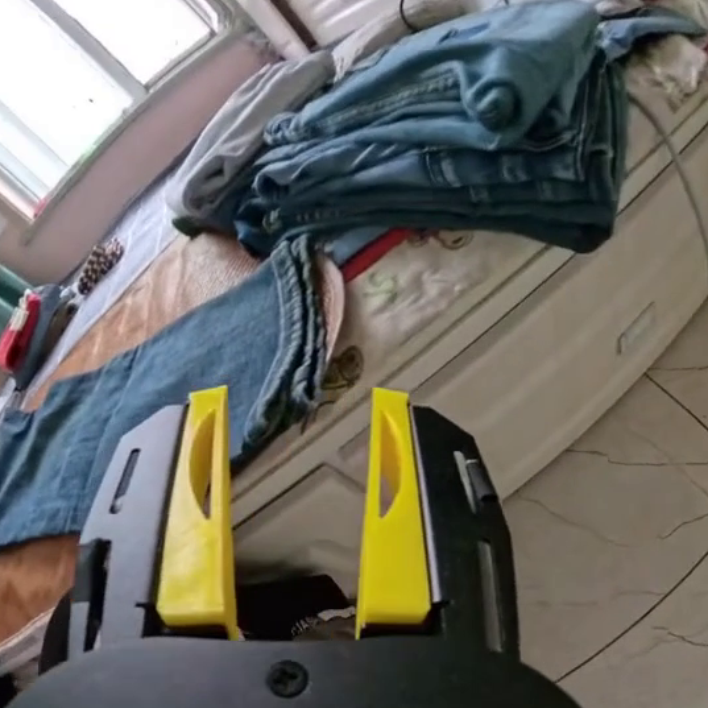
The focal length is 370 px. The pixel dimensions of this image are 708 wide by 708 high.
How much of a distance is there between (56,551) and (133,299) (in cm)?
58.3

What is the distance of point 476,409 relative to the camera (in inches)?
18.20

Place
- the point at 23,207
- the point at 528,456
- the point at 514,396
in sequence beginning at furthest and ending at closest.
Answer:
the point at 23,207 > the point at 528,456 > the point at 514,396

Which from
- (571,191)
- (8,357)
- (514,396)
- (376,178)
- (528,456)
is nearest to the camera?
(571,191)

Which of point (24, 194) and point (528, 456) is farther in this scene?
point (24, 194)

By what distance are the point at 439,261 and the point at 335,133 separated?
0.223 m

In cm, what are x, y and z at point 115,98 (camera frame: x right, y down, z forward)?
(-155.8, -183.6, 192.8)

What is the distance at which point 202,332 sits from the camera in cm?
43.1

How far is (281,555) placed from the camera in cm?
46.2

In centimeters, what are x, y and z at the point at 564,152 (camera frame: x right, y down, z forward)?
(16.7, -16.1, 25.0)

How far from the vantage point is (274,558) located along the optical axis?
1.509ft

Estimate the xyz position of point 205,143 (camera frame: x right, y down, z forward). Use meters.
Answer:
(-0.269, -0.409, 0.620)

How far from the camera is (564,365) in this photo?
0.509 metres

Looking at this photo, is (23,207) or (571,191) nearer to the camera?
(571,191)

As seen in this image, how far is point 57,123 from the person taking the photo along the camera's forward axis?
1.834m

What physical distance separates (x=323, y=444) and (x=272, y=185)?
0.317 m

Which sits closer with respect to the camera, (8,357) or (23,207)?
(8,357)

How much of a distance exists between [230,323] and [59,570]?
1.302 feet

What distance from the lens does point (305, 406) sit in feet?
1.013

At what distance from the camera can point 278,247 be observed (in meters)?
0.419

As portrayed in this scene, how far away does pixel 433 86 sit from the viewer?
29.0 cm

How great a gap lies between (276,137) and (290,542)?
0.586 metres

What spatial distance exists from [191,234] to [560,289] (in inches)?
27.38
